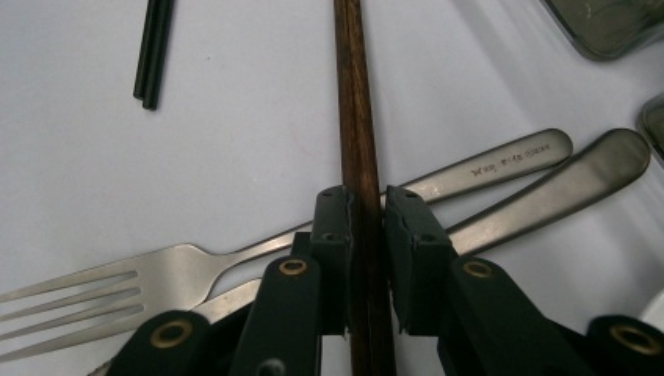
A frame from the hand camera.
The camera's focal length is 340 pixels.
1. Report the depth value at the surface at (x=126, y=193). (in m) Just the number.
0.126
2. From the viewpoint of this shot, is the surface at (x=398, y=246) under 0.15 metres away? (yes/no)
yes
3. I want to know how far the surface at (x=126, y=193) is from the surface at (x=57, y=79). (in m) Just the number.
0.062
